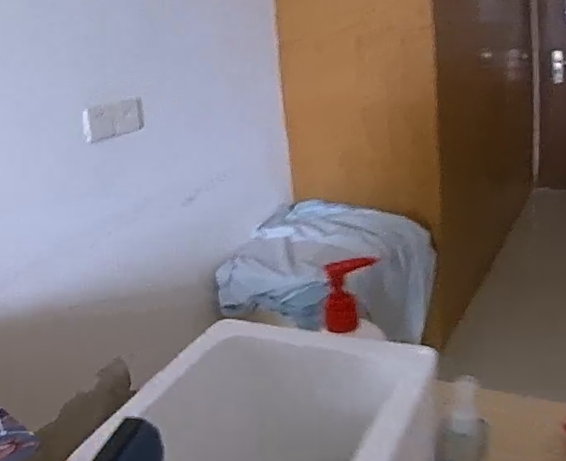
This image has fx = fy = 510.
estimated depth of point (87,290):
1.22m
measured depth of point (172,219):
1.45m
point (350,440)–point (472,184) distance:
1.80m
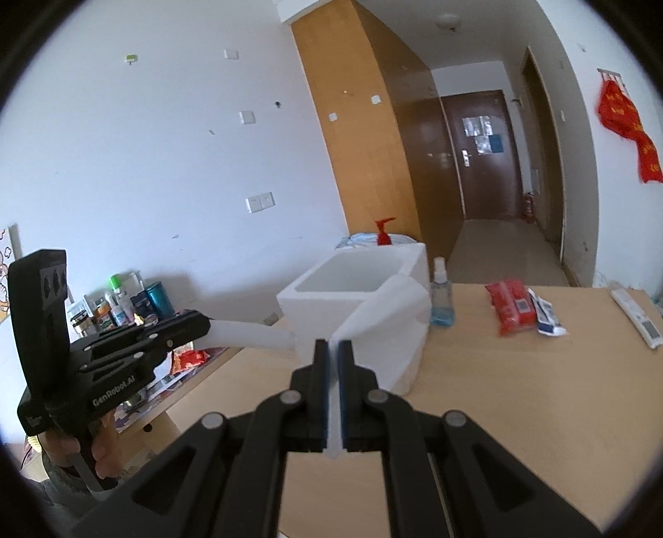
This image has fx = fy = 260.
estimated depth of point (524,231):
2.58m
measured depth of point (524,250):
2.14m
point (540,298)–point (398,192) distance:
1.39m
